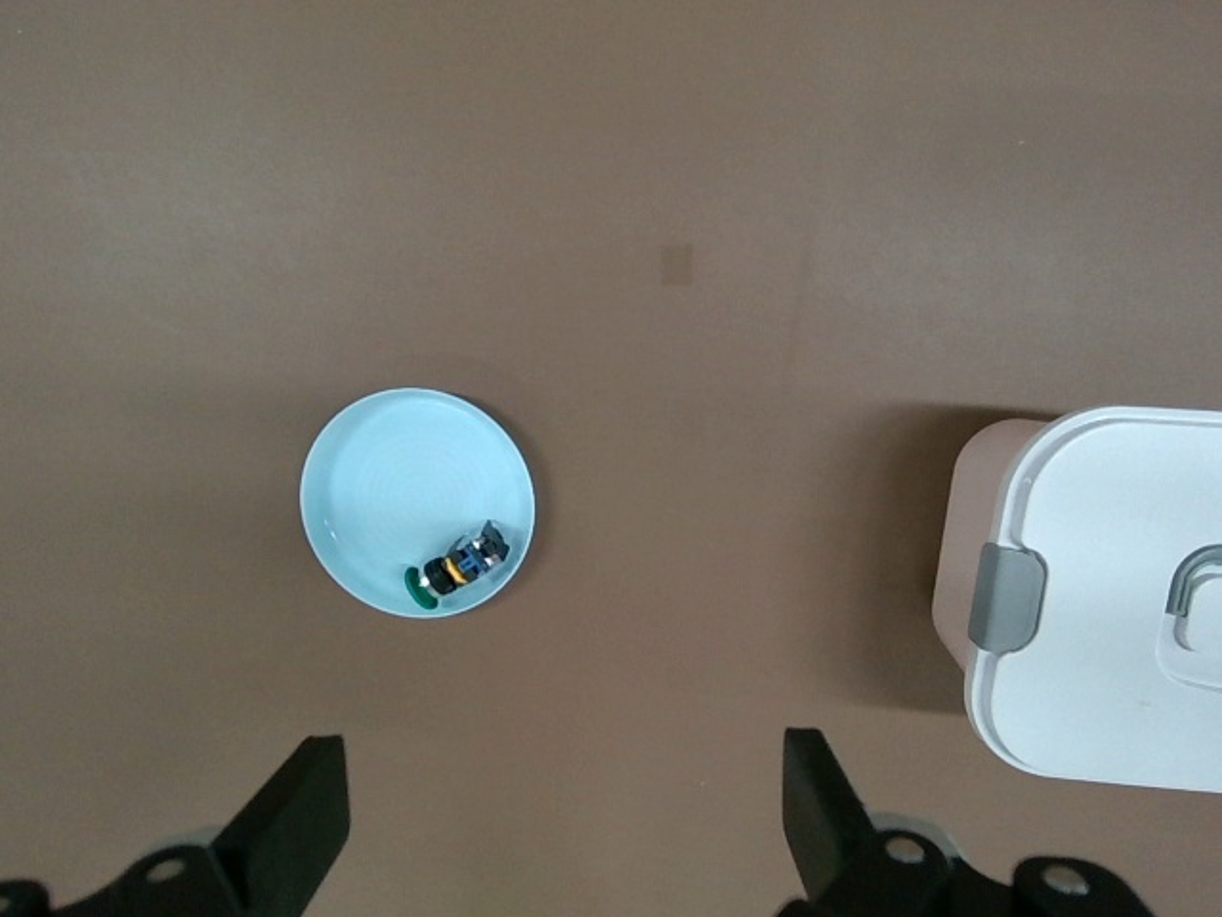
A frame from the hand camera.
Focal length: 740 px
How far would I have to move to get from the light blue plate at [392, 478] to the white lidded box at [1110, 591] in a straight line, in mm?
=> 501 mm
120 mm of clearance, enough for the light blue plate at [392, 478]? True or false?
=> false
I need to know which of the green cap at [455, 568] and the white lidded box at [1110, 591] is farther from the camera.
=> the green cap
